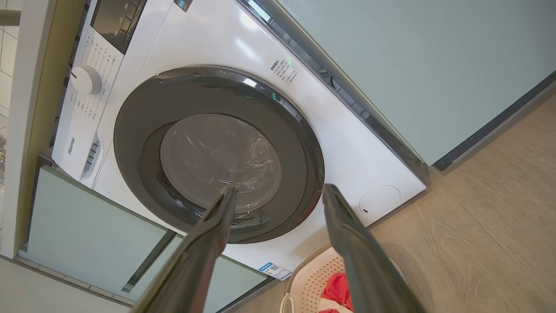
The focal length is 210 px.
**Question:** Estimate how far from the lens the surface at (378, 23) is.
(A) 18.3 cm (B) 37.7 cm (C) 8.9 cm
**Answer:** (B) 37.7 cm

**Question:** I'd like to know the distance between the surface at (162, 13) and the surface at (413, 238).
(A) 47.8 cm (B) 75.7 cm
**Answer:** (B) 75.7 cm

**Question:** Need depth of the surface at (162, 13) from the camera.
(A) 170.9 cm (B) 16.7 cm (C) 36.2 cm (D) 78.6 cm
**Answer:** (C) 36.2 cm

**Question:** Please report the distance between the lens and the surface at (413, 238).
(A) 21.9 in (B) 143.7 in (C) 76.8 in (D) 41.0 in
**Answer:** (A) 21.9 in

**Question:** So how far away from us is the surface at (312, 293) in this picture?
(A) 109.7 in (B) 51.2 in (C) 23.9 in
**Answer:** (C) 23.9 in

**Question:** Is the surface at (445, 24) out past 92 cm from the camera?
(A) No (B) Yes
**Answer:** (A) No

